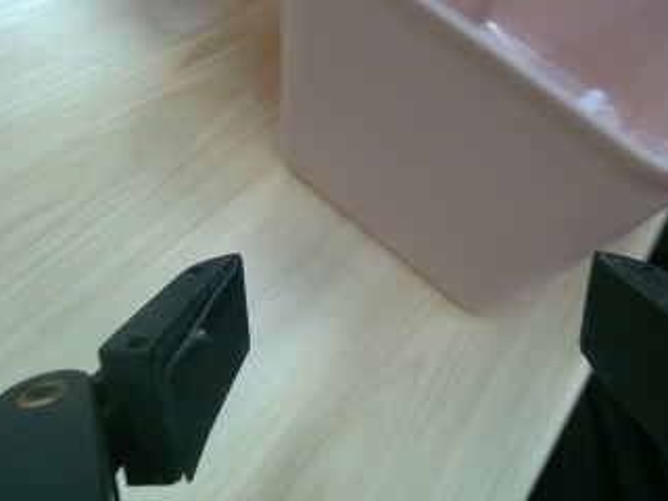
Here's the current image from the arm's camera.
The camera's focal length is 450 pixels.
How far are point x=533, y=339 and point x=489, y=376 from each other? (Unit: centimeters) Reply in plain English.
Somewhere around 3.3 cm.

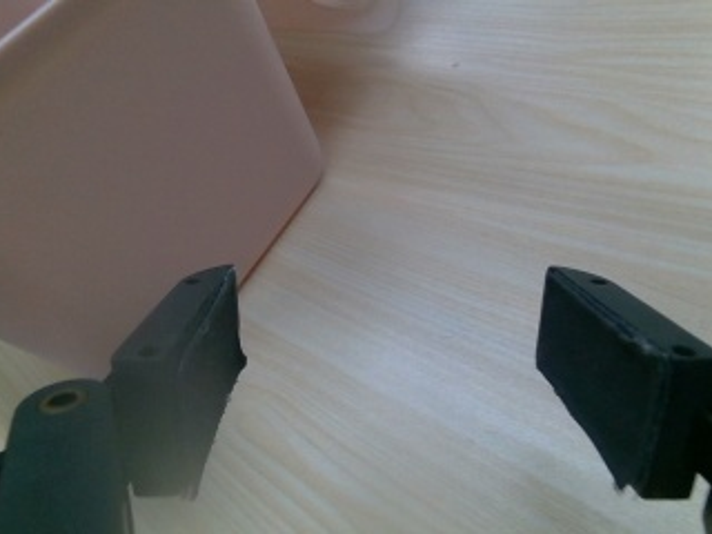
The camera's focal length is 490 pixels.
How far are point x=312, y=199 and point x=399, y=236 from each other? (Unit: centimeters) Reply in plain English.
Somewhere around 5.2 cm.

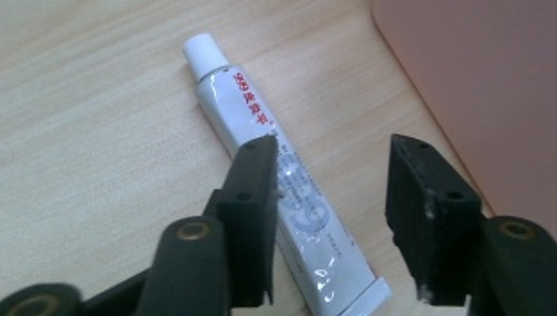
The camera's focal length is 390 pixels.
How far are point x=127, y=99 and point x=79, y=215 from each other? (Unit: centimeters) Reply in plain English.
Somewhere around 4.8 cm.

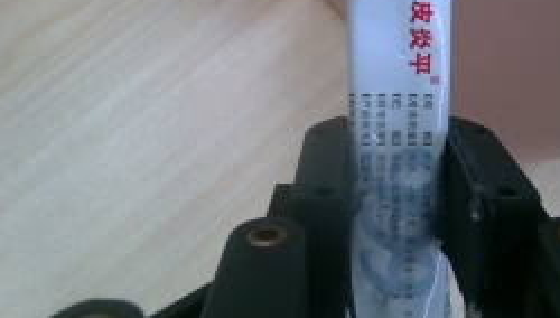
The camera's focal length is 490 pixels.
How far are point x=359, y=269 and point x=113, y=90 from each other? (Unit: centimeters) Reply in plain English.
Somewhere around 15.7 cm.

